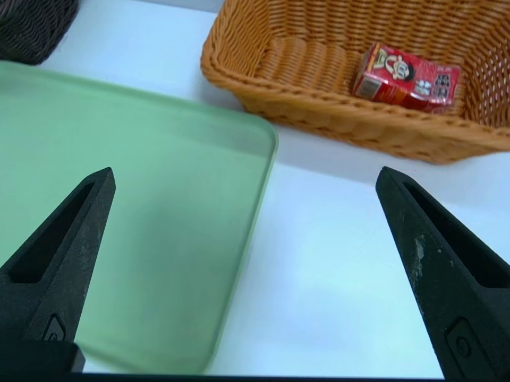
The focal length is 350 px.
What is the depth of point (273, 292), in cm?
29.4
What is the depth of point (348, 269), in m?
0.300
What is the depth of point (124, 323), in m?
0.287
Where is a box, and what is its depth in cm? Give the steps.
Pixel: (406, 79)
Opposite edges: (361, 67), (454, 96)
Apparent span = √((454 - 361)² + (96 - 67)²) = 97 px
Actual span ≈ 9.1 cm
Depth = focal length × actual span / apparent span = 350 × 9.1 / 97 = 32.8 cm
